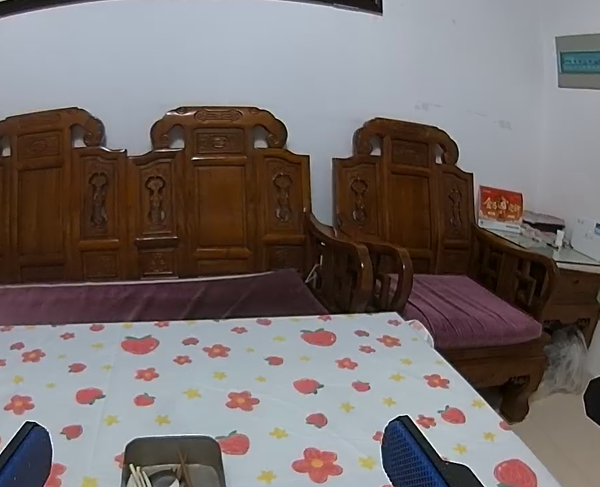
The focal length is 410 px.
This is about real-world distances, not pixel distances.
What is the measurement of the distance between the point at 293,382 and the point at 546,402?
145.8 centimetres

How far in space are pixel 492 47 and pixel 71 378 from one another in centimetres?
220.8

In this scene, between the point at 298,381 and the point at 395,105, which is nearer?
the point at 298,381

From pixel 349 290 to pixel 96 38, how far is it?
4.333ft

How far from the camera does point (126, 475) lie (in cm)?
40.2

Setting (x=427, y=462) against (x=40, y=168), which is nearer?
(x=427, y=462)

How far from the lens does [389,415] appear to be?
634mm

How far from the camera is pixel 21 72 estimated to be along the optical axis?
1278 millimetres

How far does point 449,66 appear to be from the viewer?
173.3 cm

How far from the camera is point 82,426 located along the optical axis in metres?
0.515

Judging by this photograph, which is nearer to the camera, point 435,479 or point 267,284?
point 435,479

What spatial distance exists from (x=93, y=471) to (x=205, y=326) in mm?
465

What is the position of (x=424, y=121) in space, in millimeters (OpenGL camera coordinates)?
(570, 554, -1752)

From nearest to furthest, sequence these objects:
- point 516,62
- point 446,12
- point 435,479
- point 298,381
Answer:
point 435,479
point 298,381
point 446,12
point 516,62

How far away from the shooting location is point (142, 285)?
1367mm

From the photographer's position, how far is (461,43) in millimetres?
1727

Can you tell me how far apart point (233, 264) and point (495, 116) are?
4.810ft

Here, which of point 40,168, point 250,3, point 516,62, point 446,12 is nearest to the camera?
point 40,168

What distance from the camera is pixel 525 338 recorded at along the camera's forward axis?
1245mm

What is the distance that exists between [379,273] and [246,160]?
0.671m

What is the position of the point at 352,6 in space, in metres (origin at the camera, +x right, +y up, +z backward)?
(0.269, 1.017, -1.561)

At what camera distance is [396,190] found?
67.94 inches

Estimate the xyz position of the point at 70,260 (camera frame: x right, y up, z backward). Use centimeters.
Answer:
(-85.3, -4.6, -137.7)
